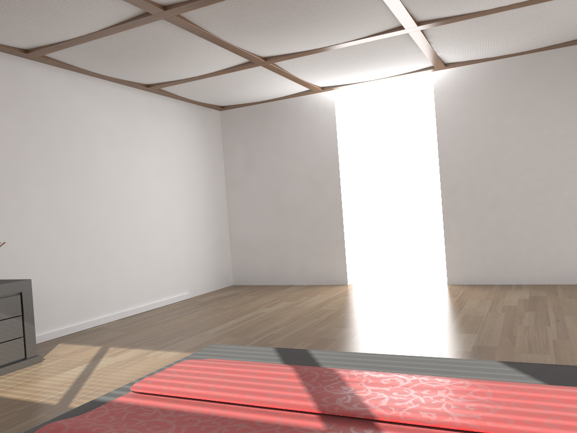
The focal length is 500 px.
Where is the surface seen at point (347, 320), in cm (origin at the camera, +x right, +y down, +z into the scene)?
(51, 88, 425)

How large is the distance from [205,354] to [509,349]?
193cm

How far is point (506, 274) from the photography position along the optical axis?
5.44 meters

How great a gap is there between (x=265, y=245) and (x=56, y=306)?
2929mm

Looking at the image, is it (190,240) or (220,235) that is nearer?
(190,240)

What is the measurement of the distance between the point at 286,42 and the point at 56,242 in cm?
267

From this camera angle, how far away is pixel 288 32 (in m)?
3.81

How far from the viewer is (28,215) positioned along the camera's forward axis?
424 centimetres

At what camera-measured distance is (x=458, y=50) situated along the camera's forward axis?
4.66m

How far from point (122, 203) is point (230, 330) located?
1.95 meters

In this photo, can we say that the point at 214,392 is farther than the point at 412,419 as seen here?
Yes

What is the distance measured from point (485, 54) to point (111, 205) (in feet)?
13.2

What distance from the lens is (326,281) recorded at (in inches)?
251

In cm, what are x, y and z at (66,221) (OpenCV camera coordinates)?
(-204, 4, 458)

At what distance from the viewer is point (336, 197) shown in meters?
6.28

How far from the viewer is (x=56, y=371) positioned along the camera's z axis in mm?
3346

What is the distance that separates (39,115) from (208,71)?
157 centimetres

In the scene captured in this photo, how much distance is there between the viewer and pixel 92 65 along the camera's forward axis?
4343mm

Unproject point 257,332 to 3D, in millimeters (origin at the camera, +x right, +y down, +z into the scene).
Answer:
(-253, 941, 4040)

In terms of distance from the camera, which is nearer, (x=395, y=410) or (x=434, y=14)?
(x=395, y=410)

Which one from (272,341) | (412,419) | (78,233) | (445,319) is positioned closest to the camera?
(412,419)

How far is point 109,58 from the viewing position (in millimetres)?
4152

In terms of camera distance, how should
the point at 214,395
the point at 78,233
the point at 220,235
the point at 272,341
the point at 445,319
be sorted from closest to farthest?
1. the point at 214,395
2. the point at 272,341
3. the point at 445,319
4. the point at 78,233
5. the point at 220,235
